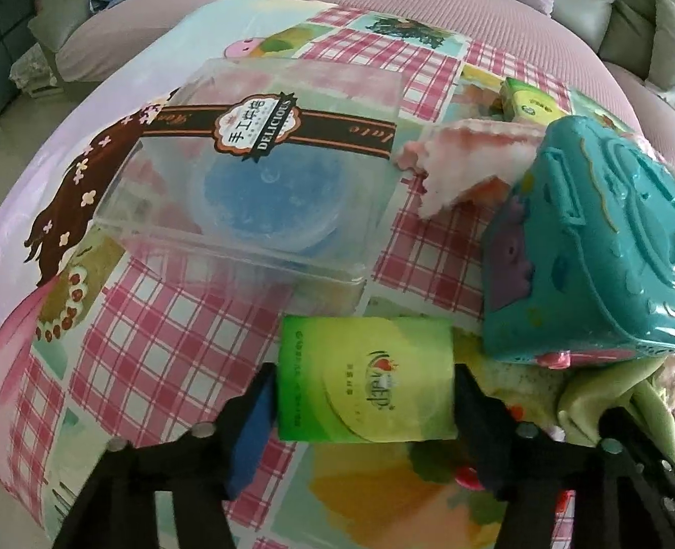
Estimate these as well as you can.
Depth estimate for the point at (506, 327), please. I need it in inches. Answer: 4.1 in
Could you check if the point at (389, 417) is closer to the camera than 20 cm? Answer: yep
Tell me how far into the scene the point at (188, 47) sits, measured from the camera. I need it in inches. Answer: 9.1 in
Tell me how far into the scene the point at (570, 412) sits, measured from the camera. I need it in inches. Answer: 4.0 in
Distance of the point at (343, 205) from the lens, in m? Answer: 0.091 m
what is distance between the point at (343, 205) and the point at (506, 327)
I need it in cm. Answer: 7.6 cm
